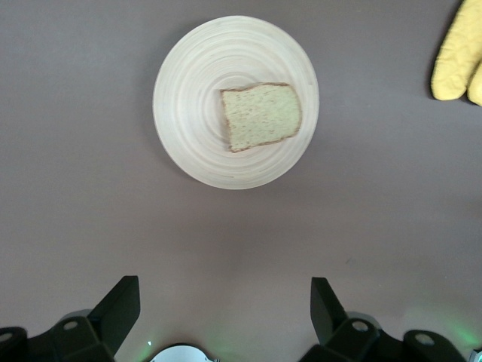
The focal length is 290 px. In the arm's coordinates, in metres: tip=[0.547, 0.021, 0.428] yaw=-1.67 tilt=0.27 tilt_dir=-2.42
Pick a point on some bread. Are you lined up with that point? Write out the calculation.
Bread: pixel (261, 112)
Spot straight below the gripper: (194, 160)
Offset right in the picture ≈ 0.129 m
Offset up in the picture ≈ 0.085 m
Picture right, in the arm's axes = (cos(yaw), sin(yaw)) = (cos(-1.67), sin(-1.67)) = (-0.099, -0.995)
Picture up, in the arm's axes = (-sin(yaw), cos(yaw)) = (0.995, -0.099)
Move = offset right * picture right + offset up * picture up = 0.129 * (-0.099, -0.995) + 0.085 * (0.995, -0.099) = (0.072, -0.137) m
New position = tip + move = (0.547, 0.021) + (0.072, -0.137) = (0.619, -0.116) m
Length of the move = sqrt(0.072^2 + (-0.137)^2) = 0.155 m
Lined up (within 0.02 m)? 0.155 >= 0.02, so no
